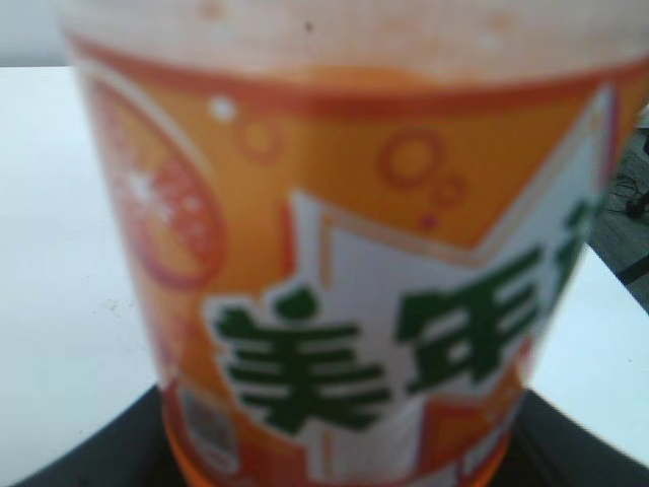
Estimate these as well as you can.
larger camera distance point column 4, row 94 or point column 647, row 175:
point column 647, row 175
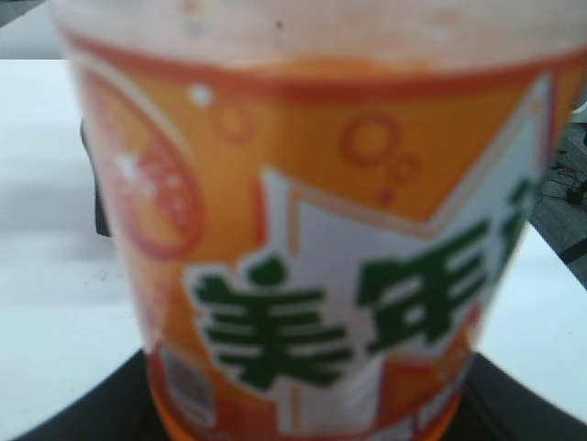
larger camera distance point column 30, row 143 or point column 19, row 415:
point column 30, row 143
